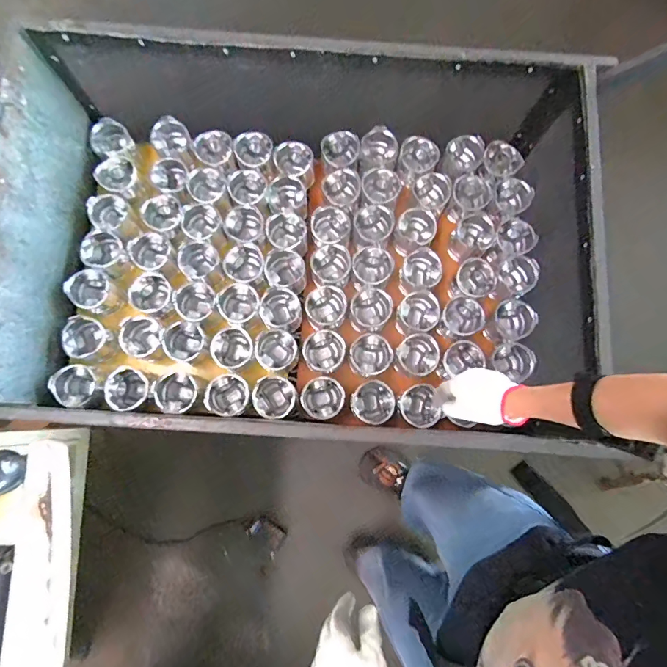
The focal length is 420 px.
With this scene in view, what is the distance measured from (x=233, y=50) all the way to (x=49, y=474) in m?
0.808

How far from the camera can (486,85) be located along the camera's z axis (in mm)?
970

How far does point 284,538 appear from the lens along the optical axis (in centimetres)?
120.7

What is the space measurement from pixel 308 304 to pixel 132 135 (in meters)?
0.590

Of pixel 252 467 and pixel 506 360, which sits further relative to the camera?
pixel 252 467

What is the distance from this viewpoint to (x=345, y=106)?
0.934 m

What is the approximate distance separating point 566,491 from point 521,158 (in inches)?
30.23

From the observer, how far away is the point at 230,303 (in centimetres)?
93.5

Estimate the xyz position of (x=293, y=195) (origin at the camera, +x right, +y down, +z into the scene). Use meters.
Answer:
(-0.098, -0.333, 1.016)

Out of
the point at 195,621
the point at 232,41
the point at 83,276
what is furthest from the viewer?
the point at 195,621

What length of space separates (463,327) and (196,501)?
940 millimetres

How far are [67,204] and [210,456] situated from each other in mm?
767

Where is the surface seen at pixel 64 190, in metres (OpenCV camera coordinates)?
(-0.591, -0.314, 0.920)

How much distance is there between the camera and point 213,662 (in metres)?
1.161

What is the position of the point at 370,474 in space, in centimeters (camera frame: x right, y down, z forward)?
(10.8, 41.6, 121.6)

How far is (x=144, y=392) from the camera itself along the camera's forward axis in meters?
0.869

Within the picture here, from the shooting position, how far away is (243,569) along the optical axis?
1.221 m

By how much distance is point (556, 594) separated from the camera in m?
0.262

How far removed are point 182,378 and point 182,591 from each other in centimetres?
74.5

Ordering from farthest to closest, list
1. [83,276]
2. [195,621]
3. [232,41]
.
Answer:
[195,621] → [83,276] → [232,41]

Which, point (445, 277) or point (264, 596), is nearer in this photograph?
point (445, 277)

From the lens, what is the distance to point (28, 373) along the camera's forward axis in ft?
2.706

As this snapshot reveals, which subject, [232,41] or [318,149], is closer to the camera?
[232,41]
